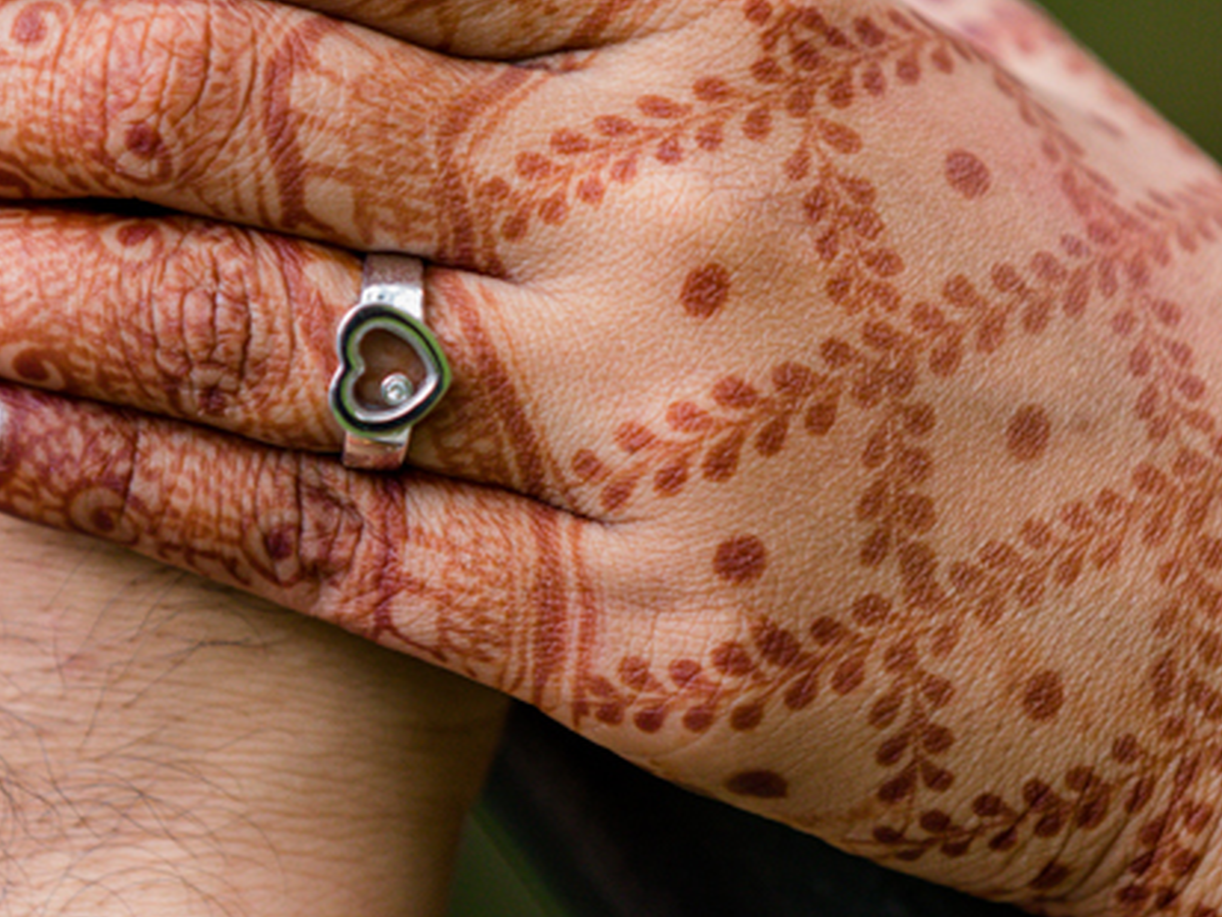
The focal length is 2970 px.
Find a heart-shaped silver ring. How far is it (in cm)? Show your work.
Position in the image: (386, 365)
Edge pixels: (374, 462), (400, 255)
Apparent size = √((400 - 374)² + (462 - 255)²) = 209 px
Real size ≈ 1.4 cm
Depth = focal length · real size / apparent size = 2970 · 1.4 / 209 = 19.9 cm
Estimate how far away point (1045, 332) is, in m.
0.208
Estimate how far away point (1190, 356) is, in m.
0.214
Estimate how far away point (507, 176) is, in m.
0.200
